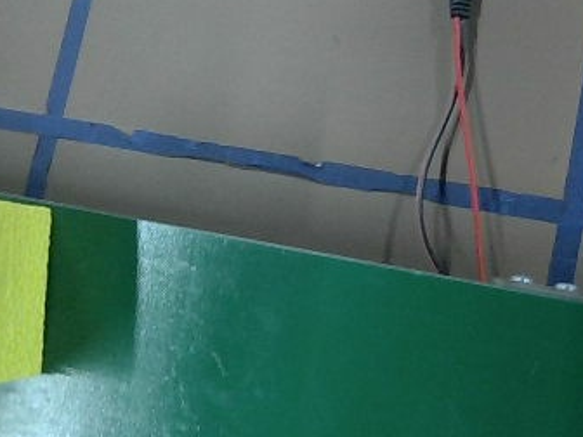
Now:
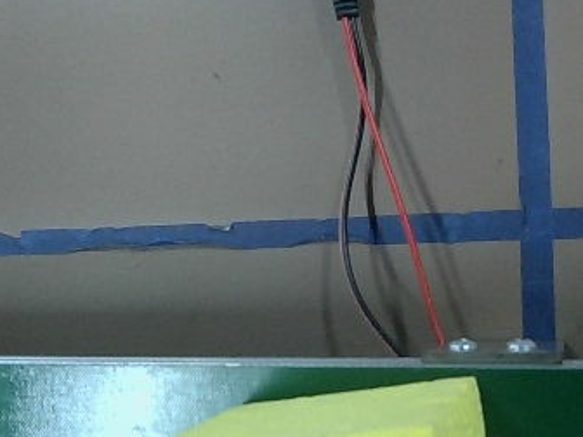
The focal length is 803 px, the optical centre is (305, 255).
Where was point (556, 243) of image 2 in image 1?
out of view
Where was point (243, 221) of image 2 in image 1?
[333, 162]
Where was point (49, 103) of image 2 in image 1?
[183, 28]
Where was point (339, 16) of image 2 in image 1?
[452, 15]
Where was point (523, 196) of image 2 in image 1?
[566, 190]
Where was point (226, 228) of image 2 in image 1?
[317, 164]
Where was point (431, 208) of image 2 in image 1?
[492, 184]
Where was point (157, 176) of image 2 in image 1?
[266, 109]
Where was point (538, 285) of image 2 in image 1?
[564, 261]
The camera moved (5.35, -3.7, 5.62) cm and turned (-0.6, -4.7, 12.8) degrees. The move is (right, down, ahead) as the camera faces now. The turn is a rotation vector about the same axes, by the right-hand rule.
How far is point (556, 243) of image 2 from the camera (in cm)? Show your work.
In image 1: out of view, so can't triangulate
Depth ≈ 26.0 cm
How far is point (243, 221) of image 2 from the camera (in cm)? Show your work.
In image 1: (333, 162)
Lens distortion: small
Without the rotation = (333, 162) rotated by (0.6, 4.7, -12.8) degrees = (376, 142)
Shift in x = 376 - 243 = 133 px
Pixels from centre = 376 - 305 = 71 px
Depth = (focal length × move right - pixels from centre × move ahead) / shift = (803 × 5.35 - 71 × 5.62) / 133 = (4296.05 - 399.02) / 133 = 3897.03 / 133 = 29.3 cm
